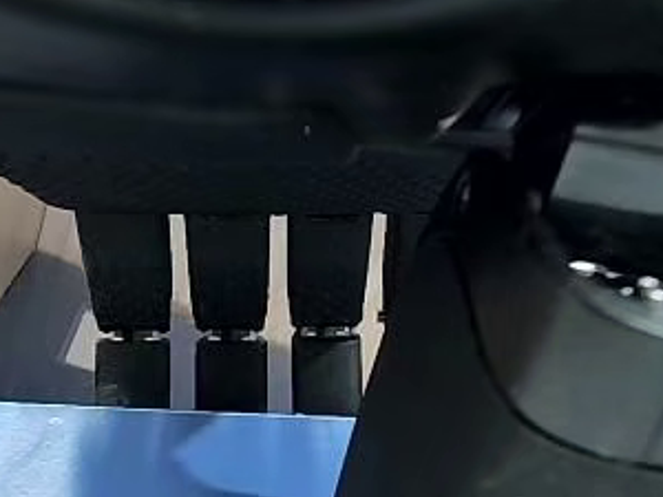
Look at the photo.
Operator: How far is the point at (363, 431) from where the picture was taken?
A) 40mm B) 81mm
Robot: B
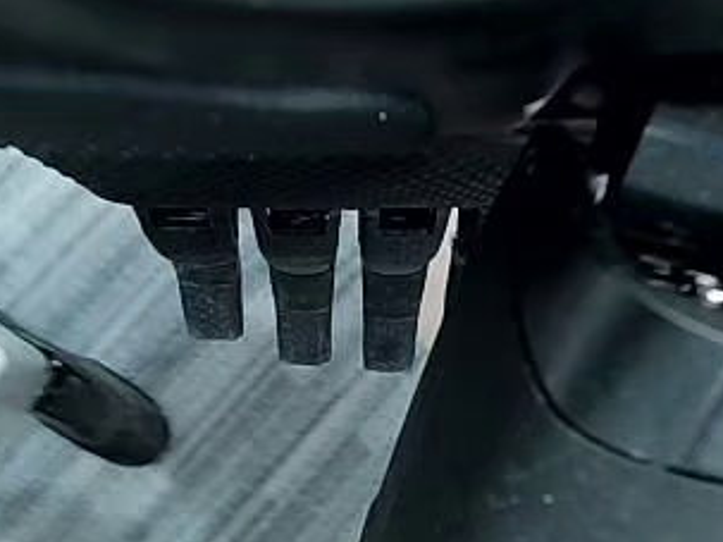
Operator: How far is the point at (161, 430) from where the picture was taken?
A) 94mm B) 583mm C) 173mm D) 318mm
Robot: B
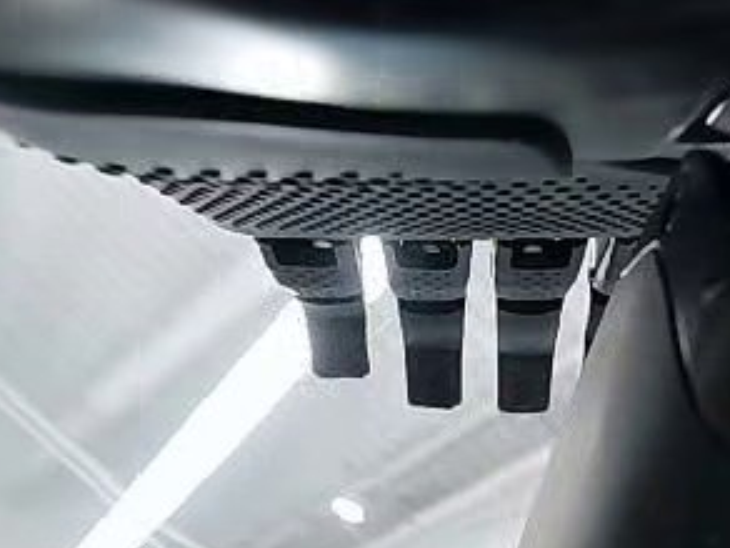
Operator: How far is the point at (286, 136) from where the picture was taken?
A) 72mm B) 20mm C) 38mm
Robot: A
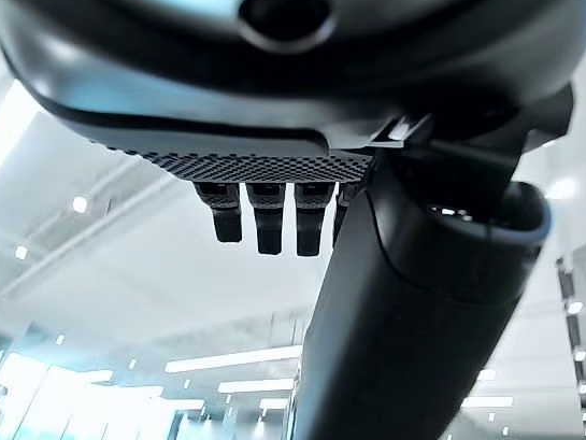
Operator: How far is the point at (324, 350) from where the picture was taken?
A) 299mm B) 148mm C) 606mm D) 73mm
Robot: D
